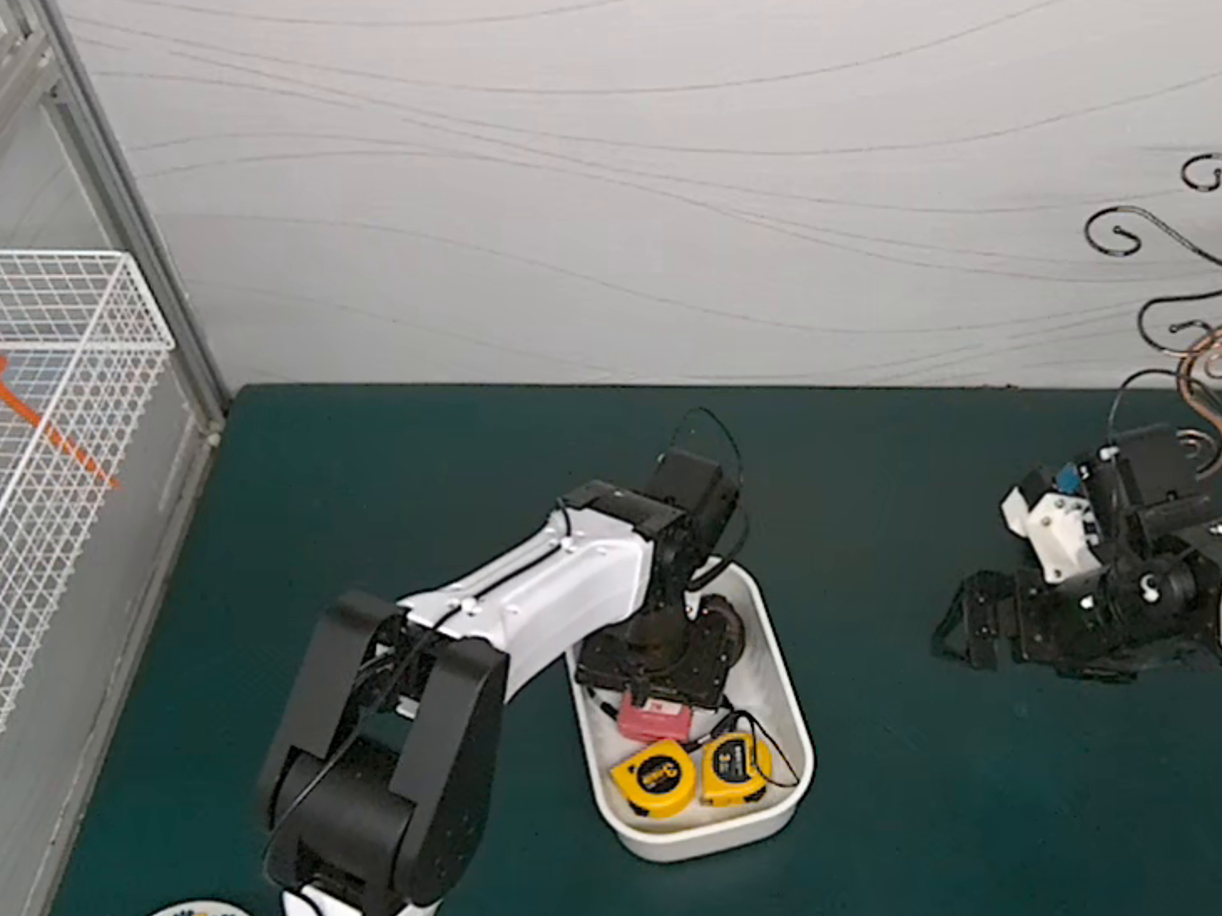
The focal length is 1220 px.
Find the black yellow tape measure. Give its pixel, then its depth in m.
(736, 766), 0.943 m
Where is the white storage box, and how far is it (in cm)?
(761, 689), 100.7 cm
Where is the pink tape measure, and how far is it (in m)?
(644, 717), 0.974 m
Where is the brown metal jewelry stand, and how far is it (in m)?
(1202, 318), 0.827 m
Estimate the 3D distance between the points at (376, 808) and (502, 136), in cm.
67.9
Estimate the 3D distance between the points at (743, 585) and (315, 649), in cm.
48.4
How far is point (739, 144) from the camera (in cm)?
107.4
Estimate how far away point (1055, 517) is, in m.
0.856
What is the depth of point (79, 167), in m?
1.014
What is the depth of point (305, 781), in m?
0.560
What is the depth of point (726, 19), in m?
0.959
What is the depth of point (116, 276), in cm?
75.2
